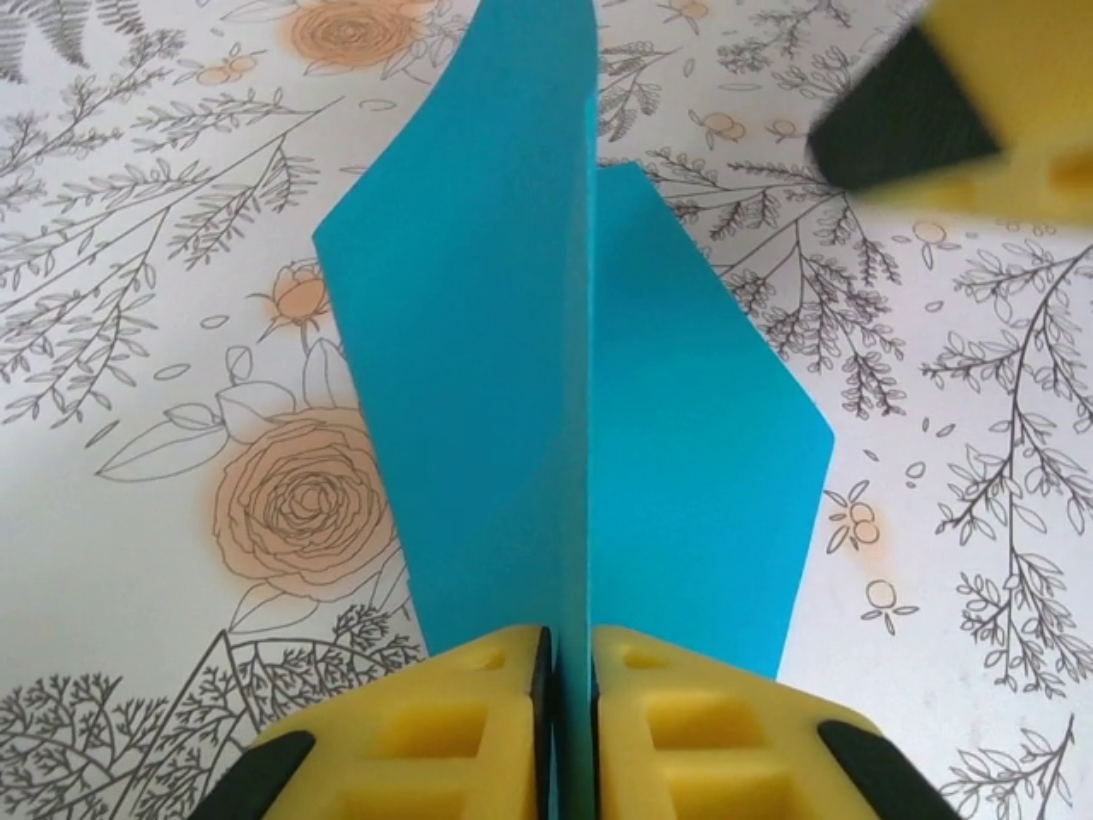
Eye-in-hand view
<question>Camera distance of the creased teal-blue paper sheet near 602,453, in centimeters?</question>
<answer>roughly 14 centimeters</answer>
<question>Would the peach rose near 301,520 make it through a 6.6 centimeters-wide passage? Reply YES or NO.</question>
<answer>YES</answer>
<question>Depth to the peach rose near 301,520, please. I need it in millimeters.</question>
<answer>roughly 132 millimeters</answer>
